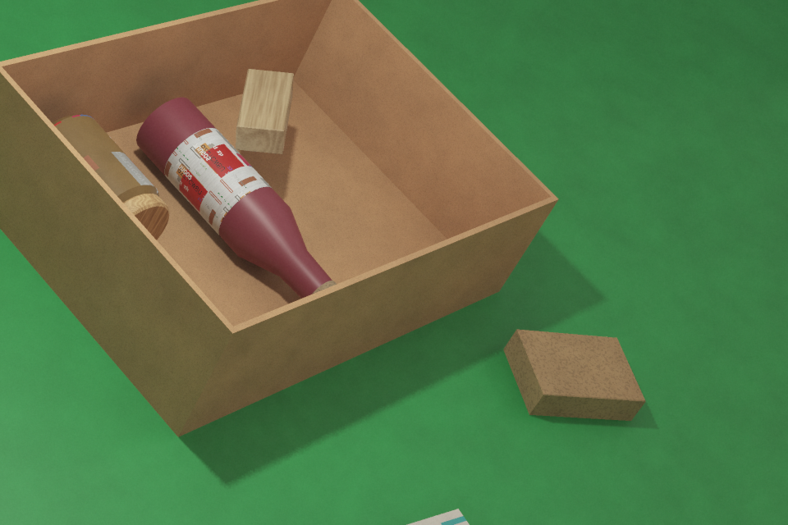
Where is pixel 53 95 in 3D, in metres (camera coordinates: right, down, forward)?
(-0.278, -0.137, 1.539)

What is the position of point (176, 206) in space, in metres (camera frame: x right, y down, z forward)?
(-0.186, -0.048, 1.610)

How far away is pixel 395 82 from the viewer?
1.723 meters

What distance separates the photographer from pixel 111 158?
1.503 meters

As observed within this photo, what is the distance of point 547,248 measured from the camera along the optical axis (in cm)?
179.1

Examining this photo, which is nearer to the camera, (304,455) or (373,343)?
(304,455)

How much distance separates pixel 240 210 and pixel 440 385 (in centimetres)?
22.4

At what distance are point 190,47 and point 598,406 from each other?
47.1cm

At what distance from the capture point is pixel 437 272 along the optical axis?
5.130 feet

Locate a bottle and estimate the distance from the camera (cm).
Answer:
(229, 194), 156.9 cm

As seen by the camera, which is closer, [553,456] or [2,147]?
[2,147]

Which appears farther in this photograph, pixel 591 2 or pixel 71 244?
pixel 591 2

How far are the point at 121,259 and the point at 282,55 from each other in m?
0.405

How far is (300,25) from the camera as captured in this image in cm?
174.2

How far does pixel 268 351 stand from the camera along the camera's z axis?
1.429 meters

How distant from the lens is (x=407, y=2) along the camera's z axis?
1996mm

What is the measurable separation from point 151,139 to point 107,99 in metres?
0.050

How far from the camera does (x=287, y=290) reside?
1.593 metres
